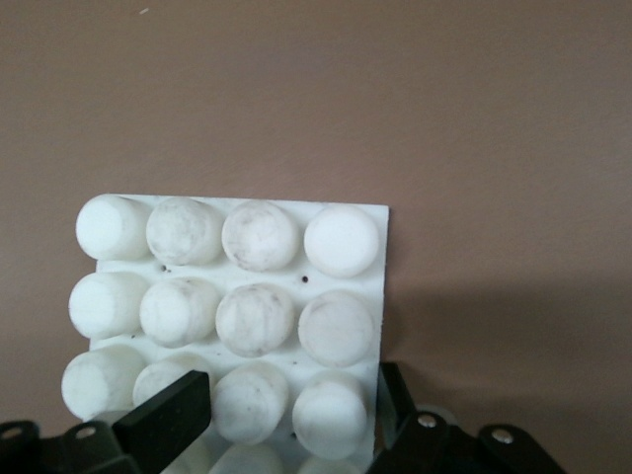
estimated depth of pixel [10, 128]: 19.3cm
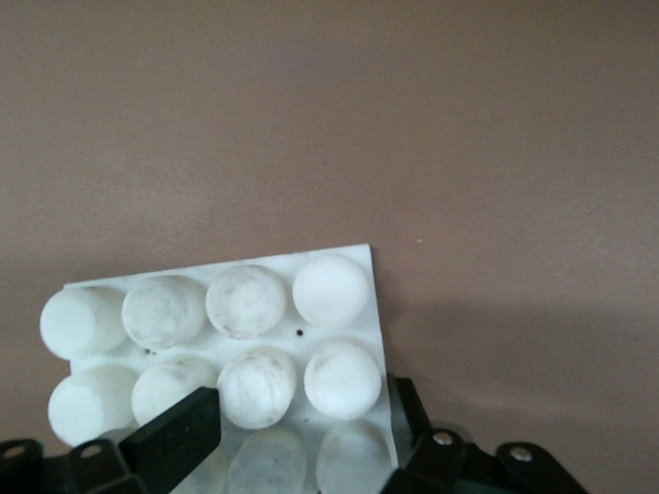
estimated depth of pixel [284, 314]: 15.2cm
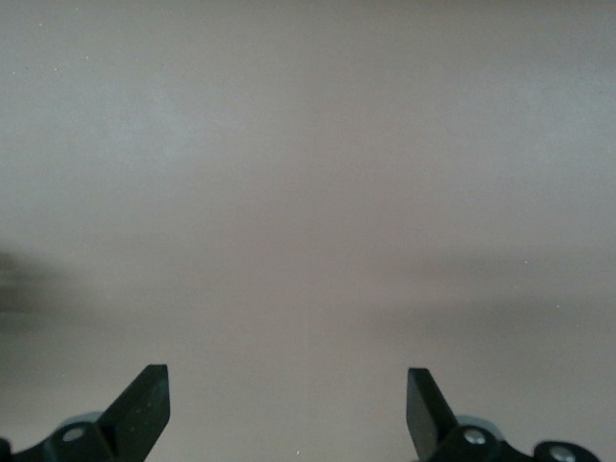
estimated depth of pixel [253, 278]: 56.1cm
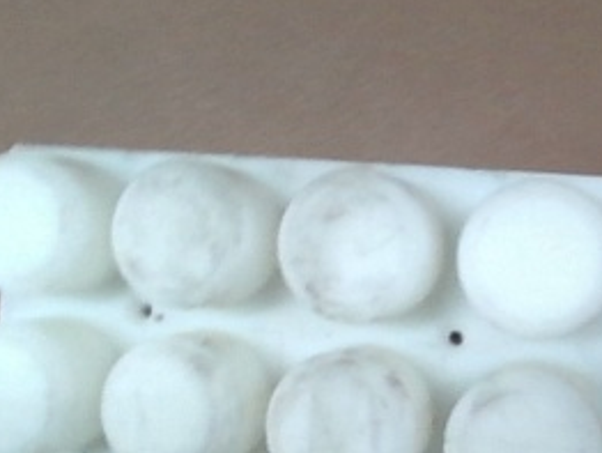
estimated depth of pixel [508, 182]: 15.8cm
